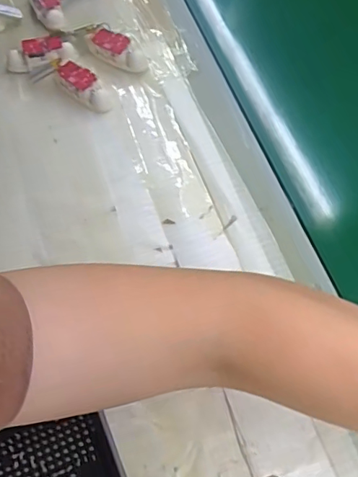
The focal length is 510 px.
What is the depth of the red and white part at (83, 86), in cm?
45.7
